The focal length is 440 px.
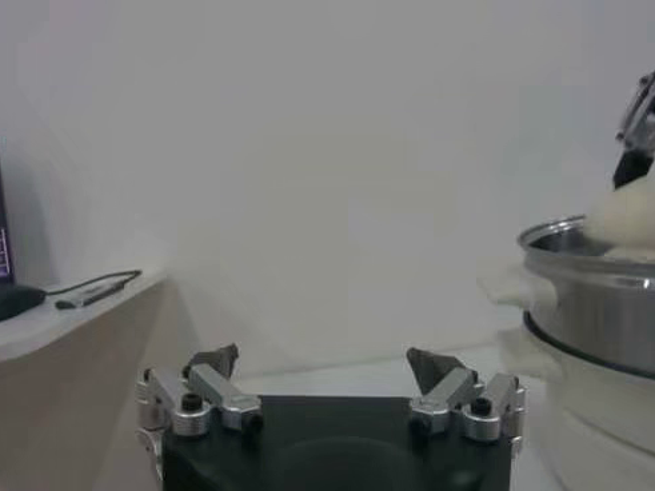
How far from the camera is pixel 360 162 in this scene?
690mm

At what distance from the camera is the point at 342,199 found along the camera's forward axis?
0.699 meters

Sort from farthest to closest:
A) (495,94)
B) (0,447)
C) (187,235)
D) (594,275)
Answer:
(0,447) > (187,235) > (495,94) > (594,275)

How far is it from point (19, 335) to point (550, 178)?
2.360 feet

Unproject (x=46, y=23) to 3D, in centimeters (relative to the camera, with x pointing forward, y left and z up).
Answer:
(69.0, 46.0, 36.2)

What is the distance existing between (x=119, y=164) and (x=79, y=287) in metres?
0.214

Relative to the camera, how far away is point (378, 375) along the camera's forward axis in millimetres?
670

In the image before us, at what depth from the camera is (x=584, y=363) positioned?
311 mm

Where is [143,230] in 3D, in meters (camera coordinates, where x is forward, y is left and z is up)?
(0.721, 0.309, 0.026)

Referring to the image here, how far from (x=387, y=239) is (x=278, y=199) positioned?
0.609 ft

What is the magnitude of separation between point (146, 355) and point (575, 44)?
841 millimetres

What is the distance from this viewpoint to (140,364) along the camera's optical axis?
753mm

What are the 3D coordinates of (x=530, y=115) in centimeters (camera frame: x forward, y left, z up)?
(67.0, -30.3, 19.5)

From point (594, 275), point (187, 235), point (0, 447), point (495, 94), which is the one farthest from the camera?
point (0, 447)

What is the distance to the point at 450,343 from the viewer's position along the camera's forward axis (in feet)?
2.358

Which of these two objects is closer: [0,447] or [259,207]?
[259,207]

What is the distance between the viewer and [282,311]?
2.383ft

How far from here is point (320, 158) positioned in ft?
2.272

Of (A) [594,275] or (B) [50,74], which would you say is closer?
(A) [594,275]

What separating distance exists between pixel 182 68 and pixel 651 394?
702mm

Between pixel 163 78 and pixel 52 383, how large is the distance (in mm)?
574

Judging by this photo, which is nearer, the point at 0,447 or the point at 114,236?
the point at 114,236

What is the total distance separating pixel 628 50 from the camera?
25.67 inches
